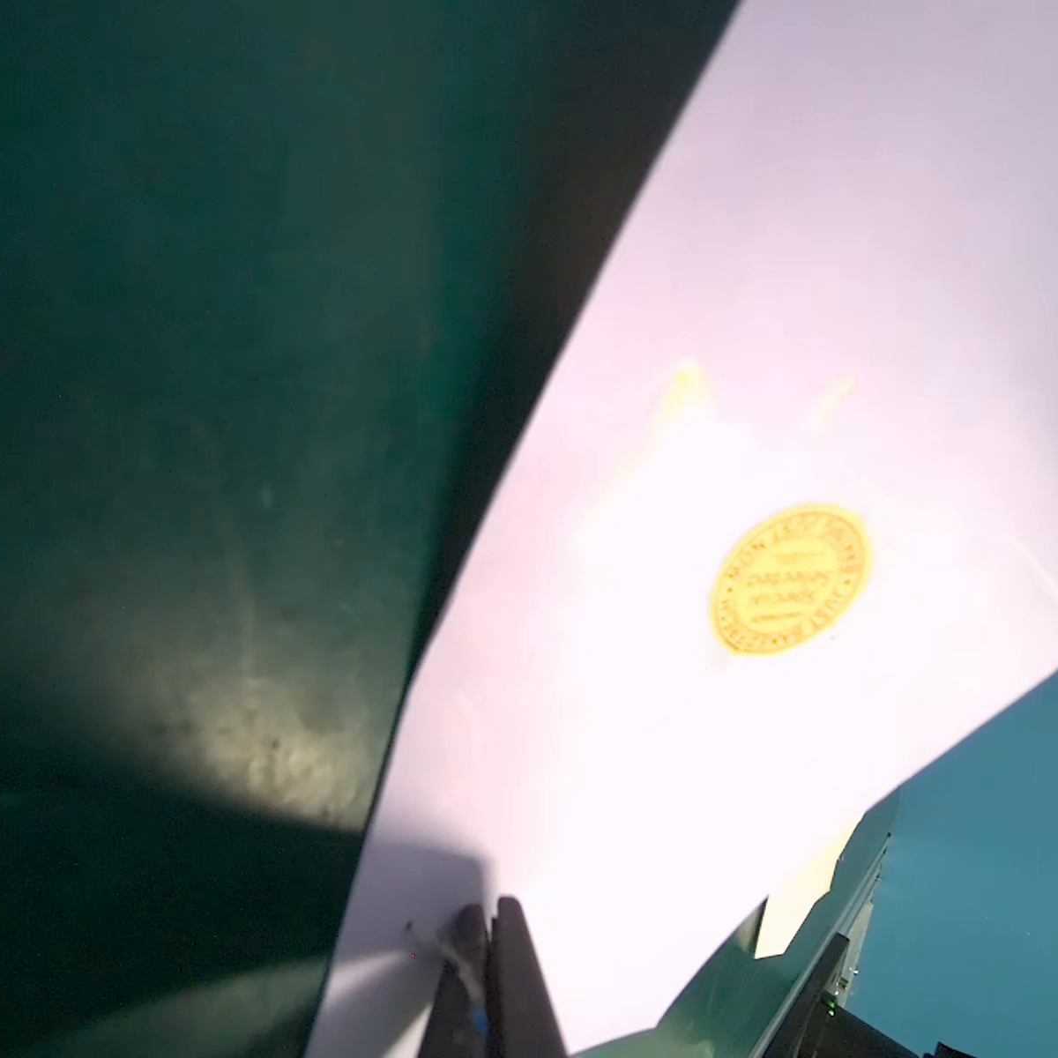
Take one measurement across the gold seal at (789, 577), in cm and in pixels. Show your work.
Actual size ≈ 3.1 cm
Endpoints: (714, 626), (863, 530)
Apparent size = √((863 − 714)² + (626 − 530)²) = 177 px
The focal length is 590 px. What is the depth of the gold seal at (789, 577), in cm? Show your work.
Distance = focal length × actual size ÷ apparent size = 590 × 3.1 ÷ 177 = 10.3 cm
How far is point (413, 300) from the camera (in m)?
0.062
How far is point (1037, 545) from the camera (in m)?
0.126
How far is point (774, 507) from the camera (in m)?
0.094
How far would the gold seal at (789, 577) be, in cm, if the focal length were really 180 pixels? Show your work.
Distance = focal length × actual size ÷ apparent size = 180 × 3.1 ÷ 177 = 3.2 cm
